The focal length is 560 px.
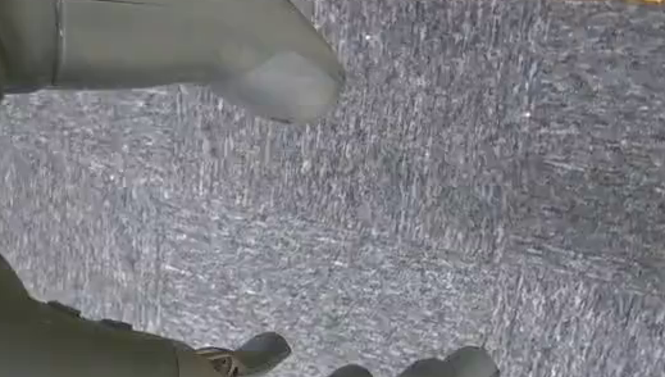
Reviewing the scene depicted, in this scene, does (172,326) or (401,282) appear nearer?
(401,282)

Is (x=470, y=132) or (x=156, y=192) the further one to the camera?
(x=156, y=192)

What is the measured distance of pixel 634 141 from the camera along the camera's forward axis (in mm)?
559

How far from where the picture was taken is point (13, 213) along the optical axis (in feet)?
3.070

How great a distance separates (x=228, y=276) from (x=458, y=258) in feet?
1.072

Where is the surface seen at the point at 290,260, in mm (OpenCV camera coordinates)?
(-55, 98, 740)

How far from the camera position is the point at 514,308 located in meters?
0.631

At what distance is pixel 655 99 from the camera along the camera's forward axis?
0.547 metres

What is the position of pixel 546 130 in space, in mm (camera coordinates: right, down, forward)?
(229, -62, 592)

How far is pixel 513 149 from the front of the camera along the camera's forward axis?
0.608 meters

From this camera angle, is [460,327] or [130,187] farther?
[130,187]

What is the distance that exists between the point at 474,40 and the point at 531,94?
84mm

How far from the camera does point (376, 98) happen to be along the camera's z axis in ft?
2.173

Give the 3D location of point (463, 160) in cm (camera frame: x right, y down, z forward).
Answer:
(14.9, -3.1, 63.2)

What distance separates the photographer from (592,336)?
599 mm

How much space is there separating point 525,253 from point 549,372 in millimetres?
146

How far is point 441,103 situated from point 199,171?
0.346m

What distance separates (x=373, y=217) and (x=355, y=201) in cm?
3.0

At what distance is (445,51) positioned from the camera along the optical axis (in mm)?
624

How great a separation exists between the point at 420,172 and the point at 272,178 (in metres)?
0.199

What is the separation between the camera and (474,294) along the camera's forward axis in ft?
2.123
